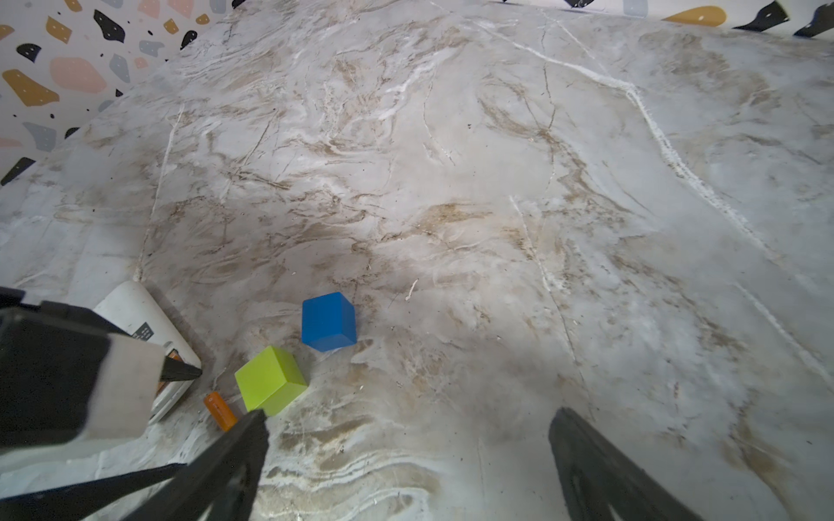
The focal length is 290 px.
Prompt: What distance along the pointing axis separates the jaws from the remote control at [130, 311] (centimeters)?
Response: 15.1 centimeters

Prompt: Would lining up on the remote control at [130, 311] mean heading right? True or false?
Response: false

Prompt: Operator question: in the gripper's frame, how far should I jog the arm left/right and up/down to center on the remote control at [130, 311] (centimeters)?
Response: left 24.3 centimeters, then down 6.8 centimeters

